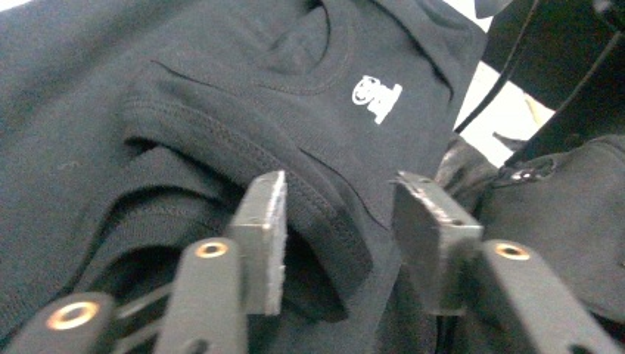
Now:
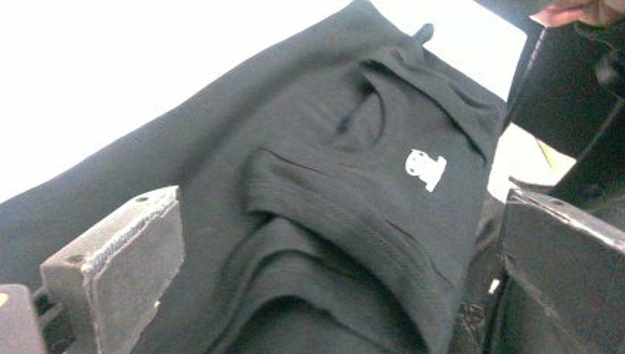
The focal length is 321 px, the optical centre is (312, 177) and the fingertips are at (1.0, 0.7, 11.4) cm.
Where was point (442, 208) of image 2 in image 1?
[391, 143]
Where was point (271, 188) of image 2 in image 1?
[151, 107]
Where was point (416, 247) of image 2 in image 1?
[341, 185]
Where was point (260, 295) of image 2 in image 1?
[117, 246]
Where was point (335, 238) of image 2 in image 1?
[229, 171]
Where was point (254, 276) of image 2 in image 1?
[112, 221]
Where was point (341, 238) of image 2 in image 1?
[236, 171]
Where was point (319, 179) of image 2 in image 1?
[218, 97]
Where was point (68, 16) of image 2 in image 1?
out of view
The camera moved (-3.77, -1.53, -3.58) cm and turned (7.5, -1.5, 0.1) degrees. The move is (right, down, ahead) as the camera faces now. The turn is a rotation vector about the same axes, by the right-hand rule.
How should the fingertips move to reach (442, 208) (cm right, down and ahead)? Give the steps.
In image 1: (391, 143)
Lens distortion: small
Corrected for the turn = (391, 143) rotated by (-7.5, 1.5, -0.1) degrees = (400, 185)
Shift in x = 400 - 442 = -42 px
Pixels from centre = 400 - 312 = 88 px
Depth = (focal length · move right - pixels from centre · move ahead) / shift = (321 · (-3.77) - 88 · (-3.58)) / (-42) = (-1210.17 - (-315.04)) / (-42) = -895.13 / (-42) = 21.3 cm
Right of the camera = (x - centre x) · depth / focal length = (442 - 312) · 21.3 / 321 = 8.6 cm
Down from the camera = (y - centre y) · depth / focal length = (208 - 177) · 21.3 / 321 = 2.1 cm
Offset = (right, down, depth) - fingertips = (8.6, 2.1, 21.3) - (1.0, 0.7, 11.4) = (7.6, 1.4, 9.9) cm
Between the fingers? no
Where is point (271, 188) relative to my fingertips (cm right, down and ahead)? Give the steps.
In image 1: (151, 107)
Lens distortion: small
Corrected for the turn = (151, 107) rotated by (-7.5, 1.5, -0.1) degrees = (164, 151)
Shift in x = 164 - 271 = -107 px
Pixels from centre = 164 - 312 = -148 px
Depth = (focal length · move right - pixels from centre · move ahead) / shift = (321 · (-3.77) - (-148) · (-3.58)) / (-107) = (-1210.17 - 529.84) / (-107) = -1740.01 / (-107) = 16.3 cm
Right of the camera = (x - centre x) · depth / focal length = (271 - 312) · 16.3 / 321 = -2.1 cm
Down from the camera = (y - centre y) · depth / focal length = (188 - 177) · 16.3 / 321 = 0.6 cm
Offset = (right, down, depth) - fingertips = (-2.1, 0.6, 16.3) - (1.0, 0.7, 11.4) = (-3.1, -0.1, 4.9) cm
Between the fingers? no
